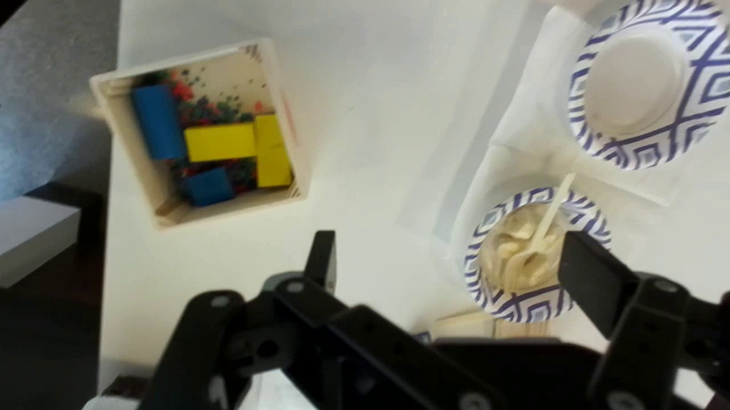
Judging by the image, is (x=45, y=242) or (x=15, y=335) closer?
(x=15, y=335)

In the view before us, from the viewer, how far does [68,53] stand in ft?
3.335

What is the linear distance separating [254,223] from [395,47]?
0.221 metres

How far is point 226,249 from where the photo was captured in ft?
1.436

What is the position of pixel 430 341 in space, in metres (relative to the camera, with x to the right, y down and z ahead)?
(0.072, 0.157, 0.490)

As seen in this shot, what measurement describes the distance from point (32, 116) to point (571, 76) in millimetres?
1254

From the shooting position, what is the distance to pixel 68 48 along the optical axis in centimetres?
101.2

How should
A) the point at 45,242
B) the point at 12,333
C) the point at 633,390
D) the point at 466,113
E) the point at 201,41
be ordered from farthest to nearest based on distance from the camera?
the point at 45,242, the point at 12,333, the point at 466,113, the point at 201,41, the point at 633,390

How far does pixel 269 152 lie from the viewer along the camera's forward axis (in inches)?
14.86

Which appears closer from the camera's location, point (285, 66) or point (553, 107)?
point (285, 66)

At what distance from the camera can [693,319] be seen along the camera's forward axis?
10.8cm

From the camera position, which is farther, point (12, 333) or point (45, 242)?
point (45, 242)

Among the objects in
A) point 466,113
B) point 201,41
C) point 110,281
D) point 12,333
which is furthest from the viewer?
point 12,333

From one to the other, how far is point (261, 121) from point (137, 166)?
0.107m

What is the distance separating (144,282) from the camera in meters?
0.444

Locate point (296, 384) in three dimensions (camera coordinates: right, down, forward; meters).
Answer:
(-0.019, 0.047, 0.111)

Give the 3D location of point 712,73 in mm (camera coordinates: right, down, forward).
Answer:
(314, -123, 383)

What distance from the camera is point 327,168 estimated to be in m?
0.414

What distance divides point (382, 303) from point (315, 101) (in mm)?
235

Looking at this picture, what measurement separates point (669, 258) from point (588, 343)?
0.139 m

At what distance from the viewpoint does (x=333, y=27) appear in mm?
368

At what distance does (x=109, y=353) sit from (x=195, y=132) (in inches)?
11.49

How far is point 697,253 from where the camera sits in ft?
1.577
